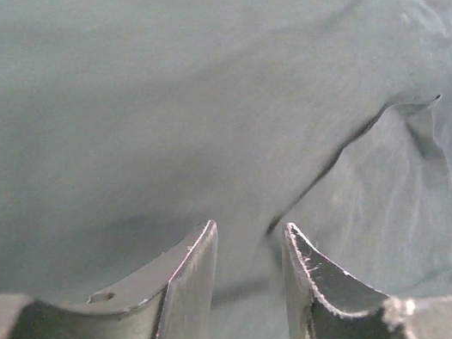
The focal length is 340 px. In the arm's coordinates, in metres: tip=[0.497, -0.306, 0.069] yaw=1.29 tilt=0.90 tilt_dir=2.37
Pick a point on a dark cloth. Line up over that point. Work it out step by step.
Dark cloth: at (164, 99)
Where the gripper would land: (204, 209)
Error right in the image ≈ -0.023 m
Error up in the image ≈ 0.060 m
Image right, in the arm's axes = (cos(yaw), sin(yaw)) = (cos(1.29), sin(1.29)) = (0.277, 0.961)
Image up, in the arm's axes = (-sin(yaw), cos(yaw)) = (-0.961, 0.277)
Move = error right × image right + error up × image up = -0.023 × (0.277, 0.961) + 0.060 × (-0.961, 0.277) = (-0.064, -0.005) m
Goal = tip + move = (0.497, -0.306) + (-0.064, -0.005) = (0.433, -0.311) m
Length of the move = √((-0.064)² + (-0.005)²) = 0.064 m
Lined up before moving (within 0.02 m)? 0.064 ≥ 0.02, so no
